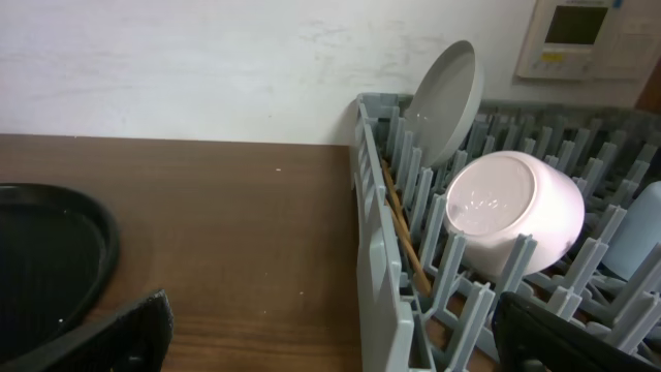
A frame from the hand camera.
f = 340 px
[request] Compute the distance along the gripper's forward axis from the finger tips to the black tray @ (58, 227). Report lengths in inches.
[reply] ~9.8 in
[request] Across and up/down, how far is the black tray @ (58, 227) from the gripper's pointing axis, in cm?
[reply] Left by 30.7 cm, down by 12.9 cm
